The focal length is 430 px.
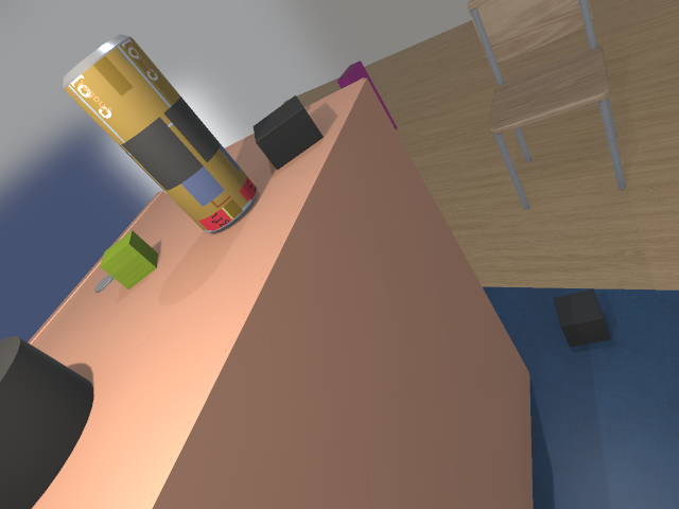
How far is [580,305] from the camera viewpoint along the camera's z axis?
636mm

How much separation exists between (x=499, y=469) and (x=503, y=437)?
0.043 meters

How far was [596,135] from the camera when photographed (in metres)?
2.094

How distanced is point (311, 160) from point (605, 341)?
562 millimetres

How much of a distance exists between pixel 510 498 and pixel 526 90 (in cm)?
177.2

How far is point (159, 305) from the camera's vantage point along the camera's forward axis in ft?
0.941

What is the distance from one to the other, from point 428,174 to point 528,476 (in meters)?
2.299

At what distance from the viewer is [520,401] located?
0.593 metres

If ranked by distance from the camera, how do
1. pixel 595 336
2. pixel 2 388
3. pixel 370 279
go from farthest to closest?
pixel 595 336 → pixel 370 279 → pixel 2 388

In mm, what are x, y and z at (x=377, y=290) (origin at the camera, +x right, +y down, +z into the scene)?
(29, 27, 330)

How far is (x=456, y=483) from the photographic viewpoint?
0.376 meters

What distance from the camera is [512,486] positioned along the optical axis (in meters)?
0.497

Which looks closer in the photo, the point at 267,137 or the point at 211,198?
the point at 211,198

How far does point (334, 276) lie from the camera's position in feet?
0.941

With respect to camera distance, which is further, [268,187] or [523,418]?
[523,418]

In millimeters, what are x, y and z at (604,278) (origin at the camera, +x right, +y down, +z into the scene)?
(959, 86, 1544)

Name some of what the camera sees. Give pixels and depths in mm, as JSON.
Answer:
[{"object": "block", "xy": [129, 260], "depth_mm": 333}, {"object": "can", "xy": [160, 133], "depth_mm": 272}]

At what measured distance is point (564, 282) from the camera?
161.9cm
